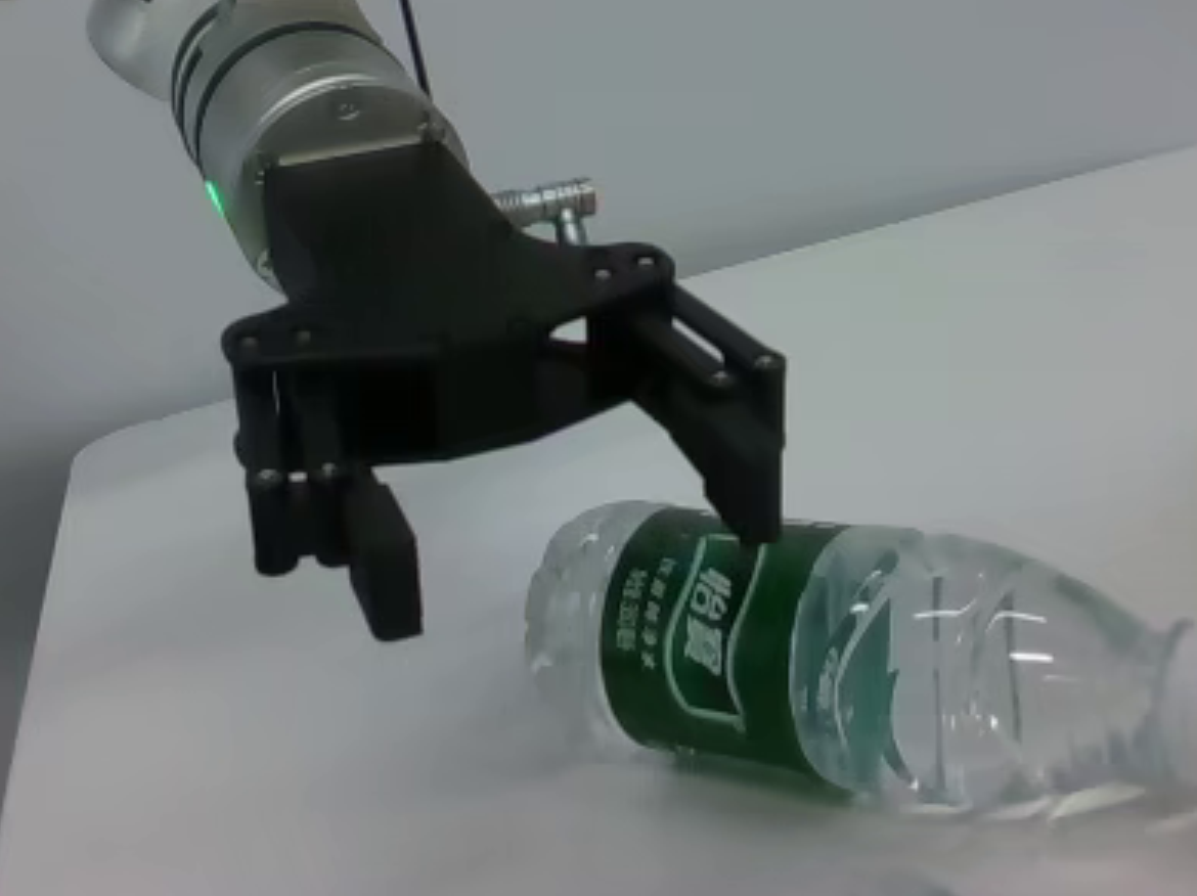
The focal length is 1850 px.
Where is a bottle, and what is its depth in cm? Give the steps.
Location: (906, 667)
Endpoints: (886, 806), (928, 533)
Size in the image = sqrt((928 - 886)^2 + (806 - 533)^2) = 276 px
Actual size: about 6.0 cm
Distance from the camera = focal length * actual size / size in the image = 1850 * 6.0 / 276 = 40.2 cm
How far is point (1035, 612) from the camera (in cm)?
40.4
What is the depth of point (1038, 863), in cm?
39.7
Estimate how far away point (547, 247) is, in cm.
38.2
